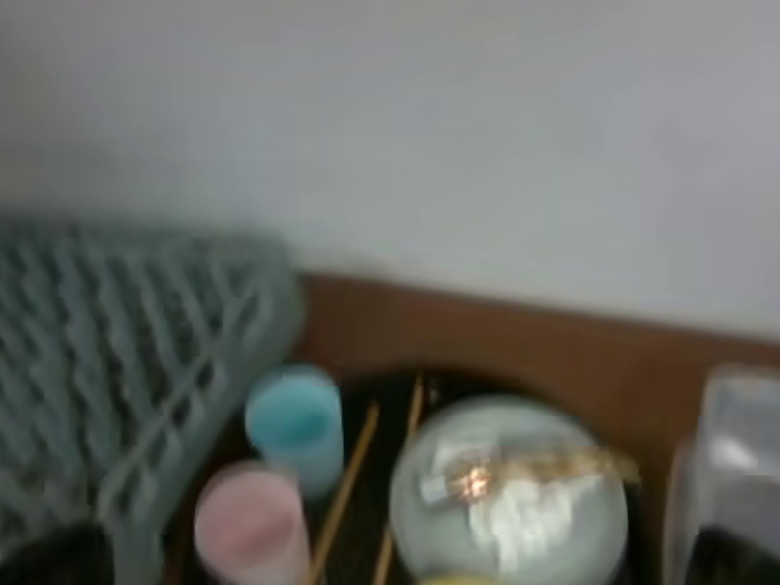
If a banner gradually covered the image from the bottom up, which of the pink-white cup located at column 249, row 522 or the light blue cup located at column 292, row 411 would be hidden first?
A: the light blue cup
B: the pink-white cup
B: the pink-white cup
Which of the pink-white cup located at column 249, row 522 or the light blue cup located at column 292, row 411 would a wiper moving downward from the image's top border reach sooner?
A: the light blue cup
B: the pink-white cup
A: the light blue cup
